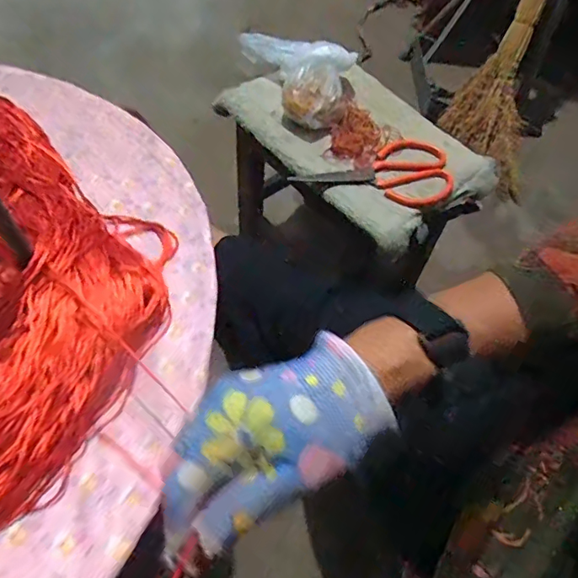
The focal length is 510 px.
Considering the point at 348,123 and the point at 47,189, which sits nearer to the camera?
the point at 47,189

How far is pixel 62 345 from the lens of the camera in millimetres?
380

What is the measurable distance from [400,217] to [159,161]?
28.6 cm

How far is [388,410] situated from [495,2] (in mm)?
1326

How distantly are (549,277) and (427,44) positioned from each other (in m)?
1.390

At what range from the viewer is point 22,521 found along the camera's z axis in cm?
34.1

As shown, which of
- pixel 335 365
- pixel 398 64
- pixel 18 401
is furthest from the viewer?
pixel 398 64

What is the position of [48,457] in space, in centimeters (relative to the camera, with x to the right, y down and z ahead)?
(-17.0, 11.9, 35.7)

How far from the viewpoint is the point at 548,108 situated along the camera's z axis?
117.5cm

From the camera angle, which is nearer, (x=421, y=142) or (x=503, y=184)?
(x=421, y=142)

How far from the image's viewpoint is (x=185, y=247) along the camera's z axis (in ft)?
1.581

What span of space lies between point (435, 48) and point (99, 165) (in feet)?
4.058

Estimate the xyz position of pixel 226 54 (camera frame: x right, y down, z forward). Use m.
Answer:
(-0.145, -0.540, 1.165)

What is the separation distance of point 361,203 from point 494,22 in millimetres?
985

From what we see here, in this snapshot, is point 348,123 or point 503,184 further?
point 503,184

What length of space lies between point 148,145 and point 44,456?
0.355 m

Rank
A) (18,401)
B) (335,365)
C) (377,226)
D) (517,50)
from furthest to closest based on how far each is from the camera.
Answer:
1. (517,50)
2. (377,226)
3. (18,401)
4. (335,365)

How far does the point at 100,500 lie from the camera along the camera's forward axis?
35.1 centimetres

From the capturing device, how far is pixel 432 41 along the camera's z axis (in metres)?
1.440

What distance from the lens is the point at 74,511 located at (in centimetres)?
34.5

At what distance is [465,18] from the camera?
1328 millimetres

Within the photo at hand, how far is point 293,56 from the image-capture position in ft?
2.211

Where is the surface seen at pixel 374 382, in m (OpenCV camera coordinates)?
(0.045, 0.049, 0.265)
